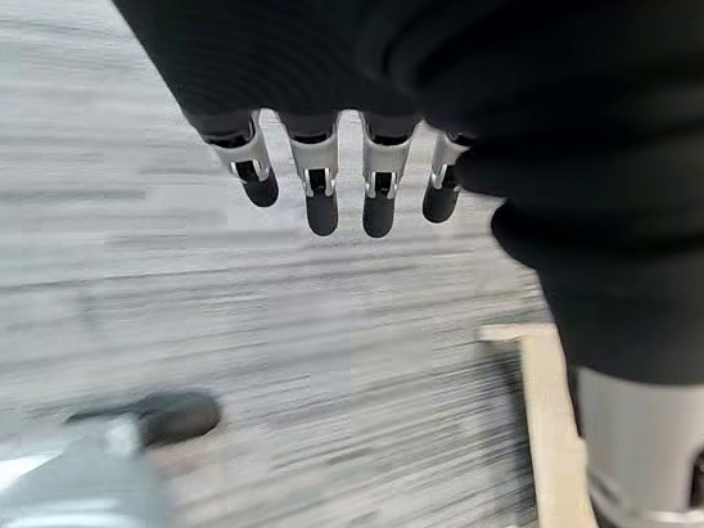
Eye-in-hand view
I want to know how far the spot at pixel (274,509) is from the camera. ~19.9 inches
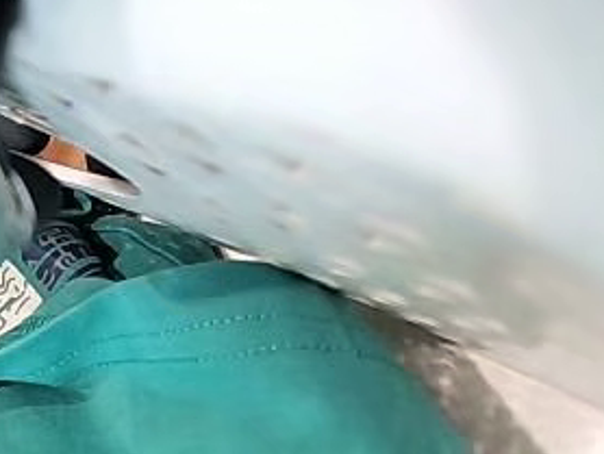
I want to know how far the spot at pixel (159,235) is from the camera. ~6.4 inches
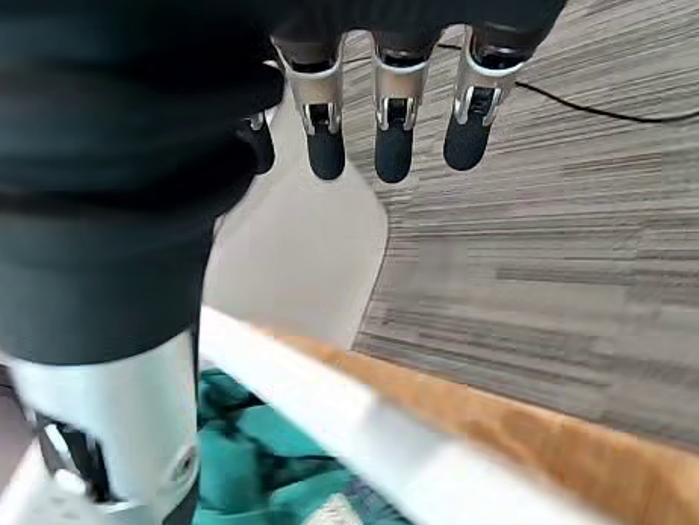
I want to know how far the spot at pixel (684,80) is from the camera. ~25.9 inches
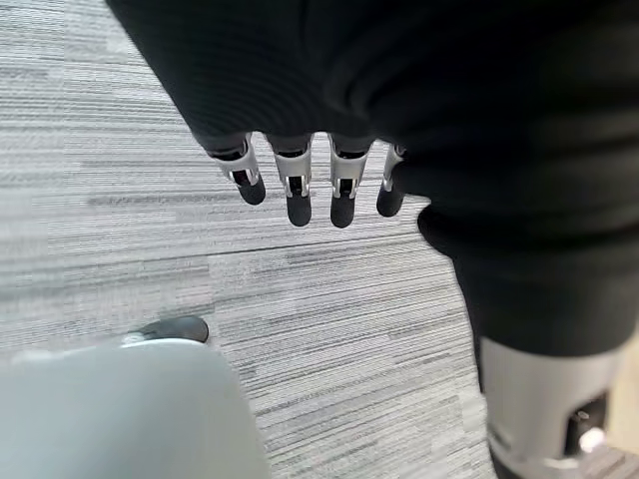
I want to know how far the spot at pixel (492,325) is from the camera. ~2.8 inches
